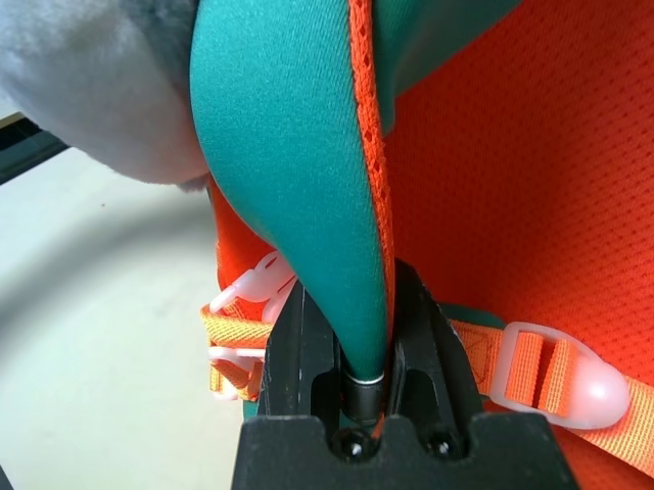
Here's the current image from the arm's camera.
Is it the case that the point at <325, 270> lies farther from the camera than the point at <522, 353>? no
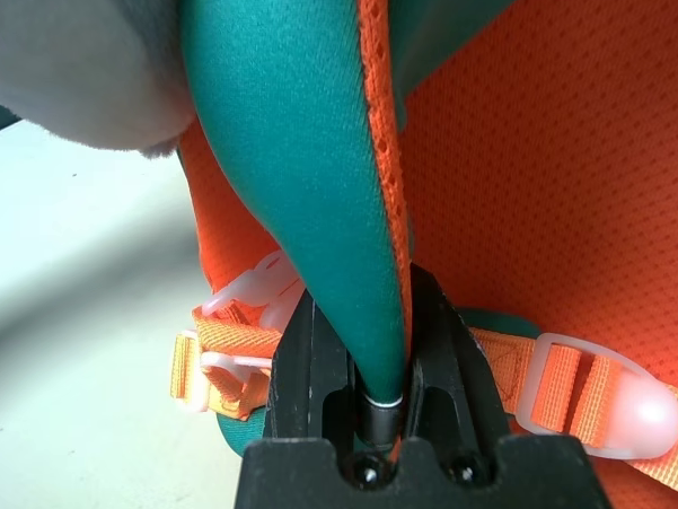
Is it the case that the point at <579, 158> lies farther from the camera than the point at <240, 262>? no
